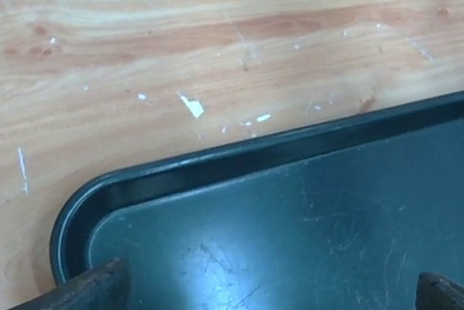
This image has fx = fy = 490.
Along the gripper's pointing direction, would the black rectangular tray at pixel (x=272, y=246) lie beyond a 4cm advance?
yep
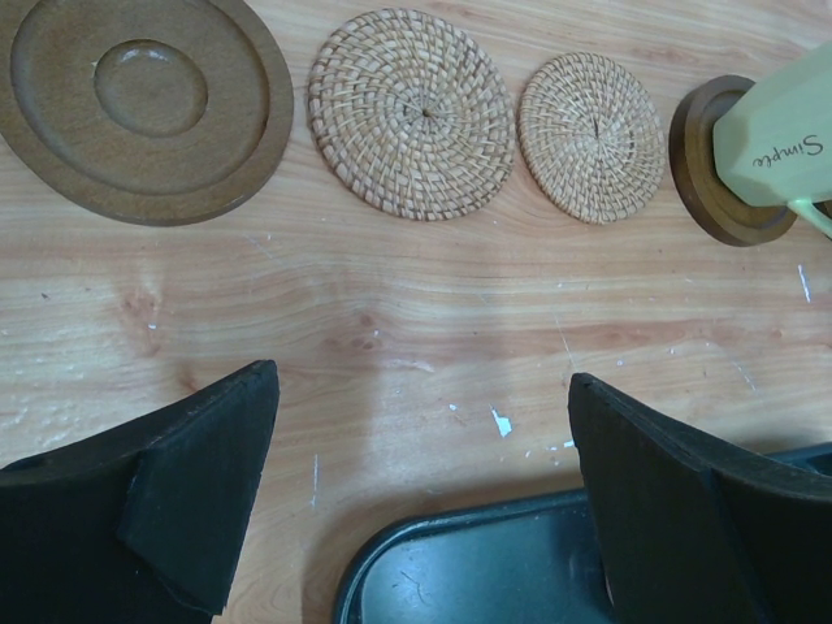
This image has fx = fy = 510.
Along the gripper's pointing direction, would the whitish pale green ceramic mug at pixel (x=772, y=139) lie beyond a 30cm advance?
nope
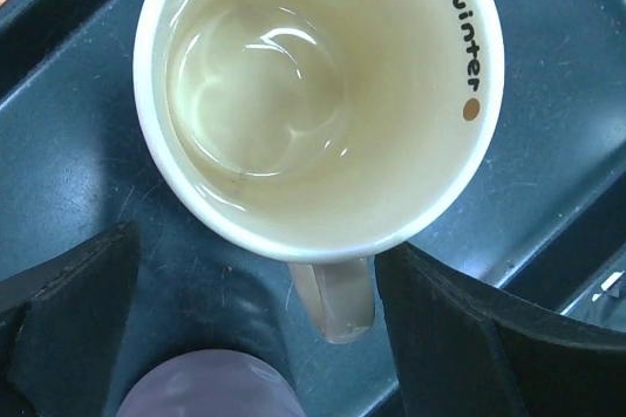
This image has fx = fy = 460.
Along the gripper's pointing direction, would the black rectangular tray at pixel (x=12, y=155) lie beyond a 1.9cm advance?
yep
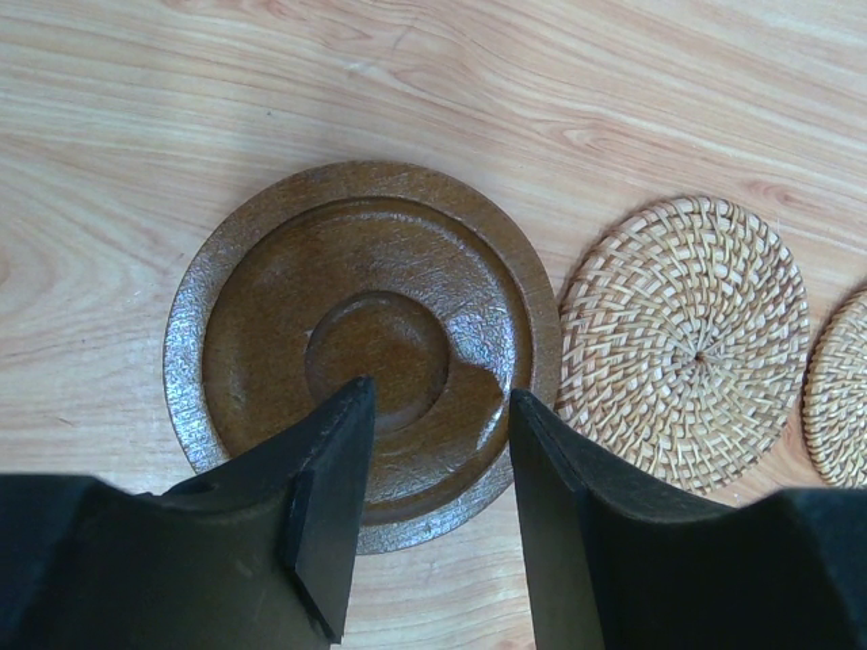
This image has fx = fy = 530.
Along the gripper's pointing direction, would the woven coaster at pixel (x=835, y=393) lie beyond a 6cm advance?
nope
